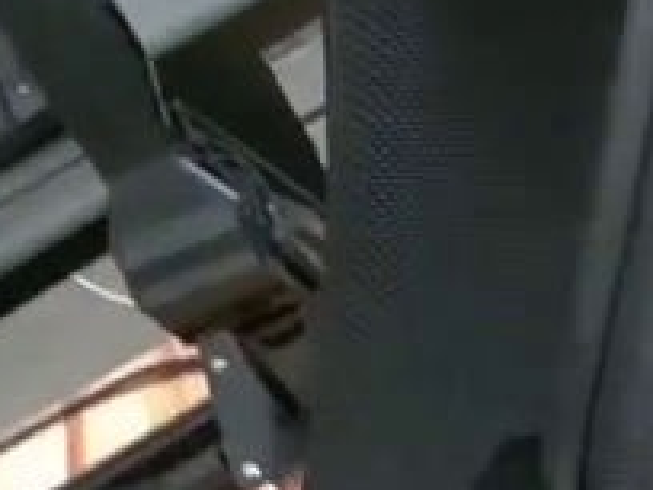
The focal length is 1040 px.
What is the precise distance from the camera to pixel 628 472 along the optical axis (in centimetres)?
8.5

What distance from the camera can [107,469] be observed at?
0.62 m

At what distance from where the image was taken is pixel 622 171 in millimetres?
89

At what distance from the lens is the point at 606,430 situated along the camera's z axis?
8.6cm

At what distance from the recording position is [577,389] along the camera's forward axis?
0.294 ft
